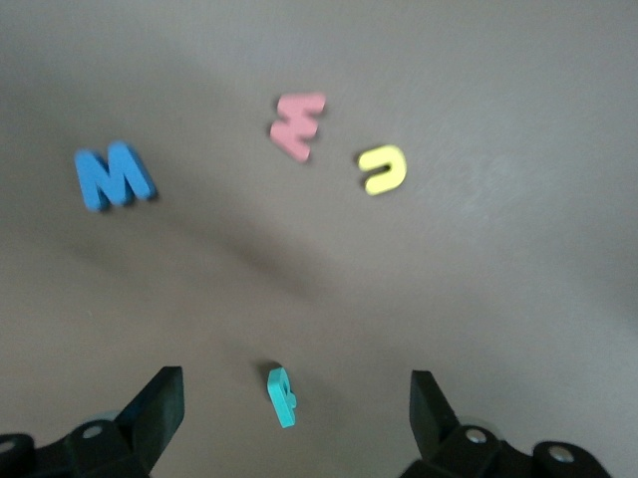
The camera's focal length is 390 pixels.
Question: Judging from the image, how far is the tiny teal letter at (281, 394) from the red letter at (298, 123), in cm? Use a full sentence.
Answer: The red letter at (298, 123) lies at a distance from the tiny teal letter at (281, 394) of about 16.2 cm.

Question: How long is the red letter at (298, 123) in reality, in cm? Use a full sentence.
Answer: The overall length of the red letter at (298, 123) works out to 3.2 cm.

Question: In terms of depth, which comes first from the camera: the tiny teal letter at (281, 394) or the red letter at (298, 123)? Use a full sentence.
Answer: Comparing the tiny teal letter at (281, 394) with the red letter at (298, 123), the nearer to the camera is the red letter.

